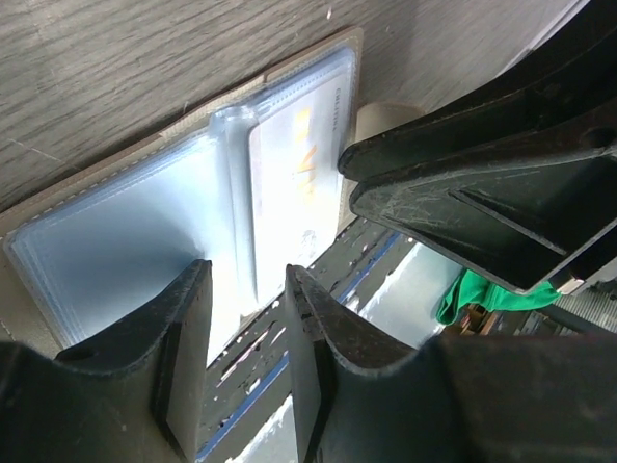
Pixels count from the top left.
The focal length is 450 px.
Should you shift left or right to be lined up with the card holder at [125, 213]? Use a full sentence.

The card holder at [125, 213] lies to the gripper's left.

